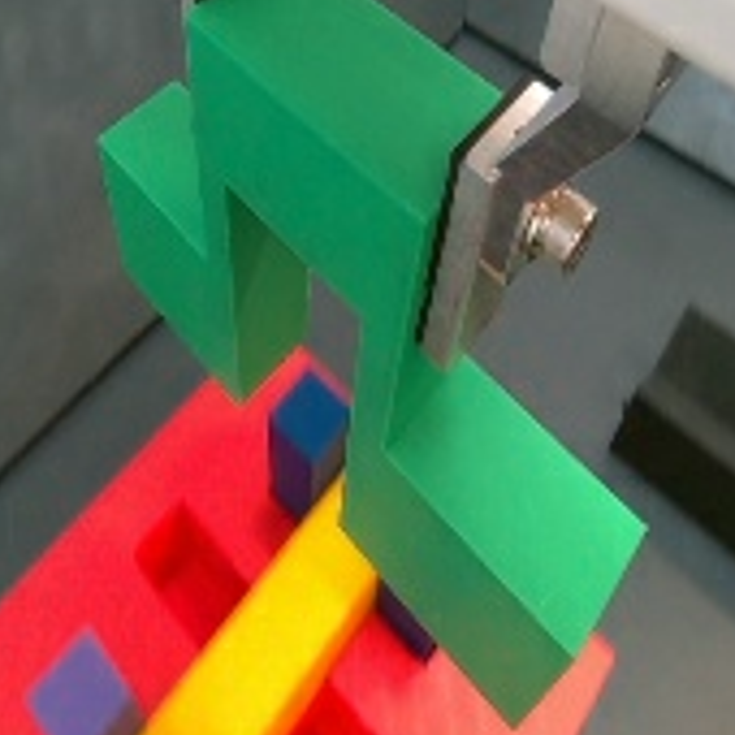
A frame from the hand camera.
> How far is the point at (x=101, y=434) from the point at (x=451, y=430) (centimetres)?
32.7 centimetres
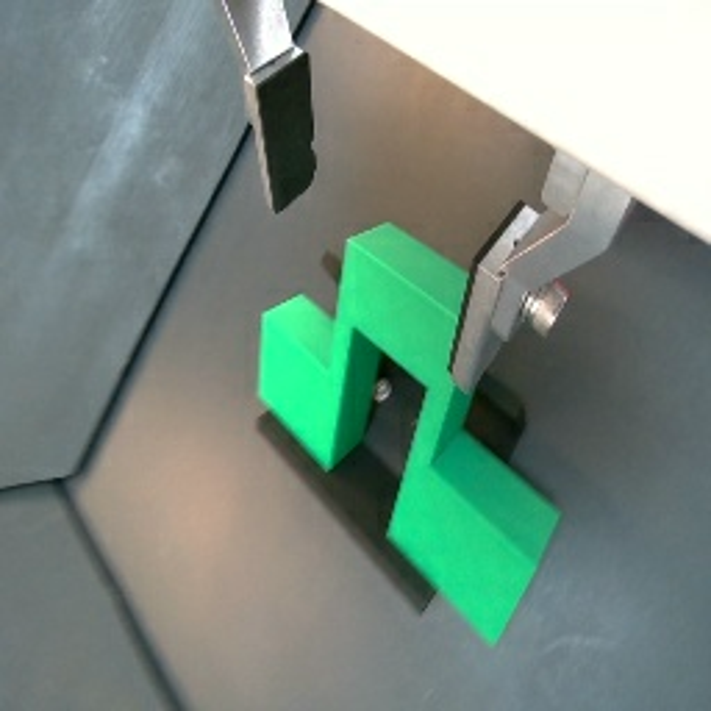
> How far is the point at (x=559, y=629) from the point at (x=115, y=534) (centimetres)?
30.5 centimetres
